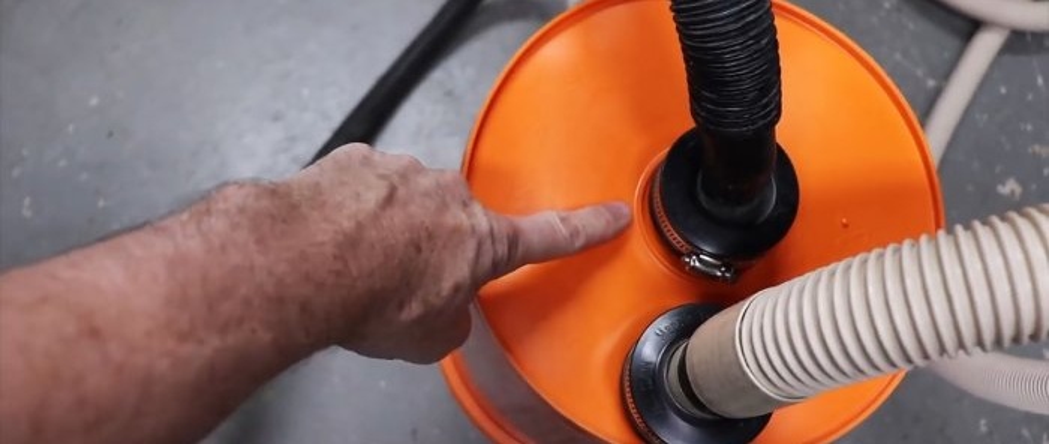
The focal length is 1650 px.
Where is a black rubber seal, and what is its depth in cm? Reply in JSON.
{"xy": [708, 222], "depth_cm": 99.7}
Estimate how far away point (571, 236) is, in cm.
96.7
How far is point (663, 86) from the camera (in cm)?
105.0
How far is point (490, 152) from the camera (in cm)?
103.2
